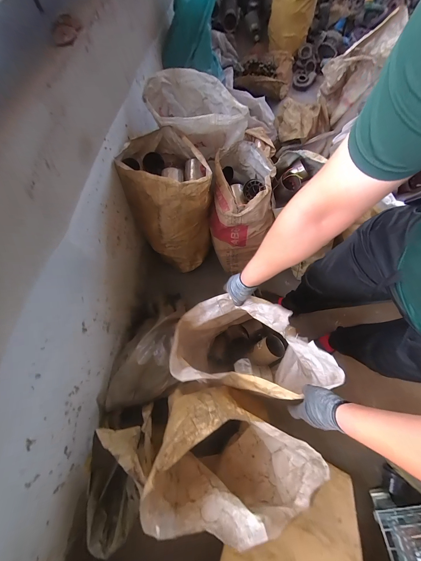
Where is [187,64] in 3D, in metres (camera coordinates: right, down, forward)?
(-0.132, -1.259, 1.260)

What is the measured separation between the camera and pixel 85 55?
697mm

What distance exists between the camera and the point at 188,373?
0.65 m

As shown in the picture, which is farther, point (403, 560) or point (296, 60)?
point (296, 60)

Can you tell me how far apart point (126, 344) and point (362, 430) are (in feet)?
3.26

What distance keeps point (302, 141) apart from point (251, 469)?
1.63 meters

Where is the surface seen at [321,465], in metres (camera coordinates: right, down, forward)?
(0.298, 0.494, 0.620)

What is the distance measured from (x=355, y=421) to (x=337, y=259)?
46.1cm

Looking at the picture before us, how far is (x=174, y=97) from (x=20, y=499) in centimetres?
150.4

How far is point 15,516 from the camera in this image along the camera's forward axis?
62.2cm

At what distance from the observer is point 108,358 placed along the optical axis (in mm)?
985

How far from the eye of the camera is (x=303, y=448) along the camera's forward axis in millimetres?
628

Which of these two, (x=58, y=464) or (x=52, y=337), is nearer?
(x=52, y=337)

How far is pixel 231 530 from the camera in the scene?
540mm

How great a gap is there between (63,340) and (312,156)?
1123 mm

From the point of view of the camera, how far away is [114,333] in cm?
101.6

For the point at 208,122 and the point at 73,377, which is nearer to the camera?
the point at 73,377

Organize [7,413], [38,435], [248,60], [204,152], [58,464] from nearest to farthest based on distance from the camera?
[7,413] < [38,435] < [58,464] < [204,152] < [248,60]

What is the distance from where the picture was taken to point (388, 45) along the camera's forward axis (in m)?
1.12

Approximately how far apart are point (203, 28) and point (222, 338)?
1.54 metres

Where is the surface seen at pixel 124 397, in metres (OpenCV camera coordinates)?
(-0.352, 0.474, 0.945)

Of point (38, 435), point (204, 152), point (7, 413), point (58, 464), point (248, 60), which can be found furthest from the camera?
point (248, 60)

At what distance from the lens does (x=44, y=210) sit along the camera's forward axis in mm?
607
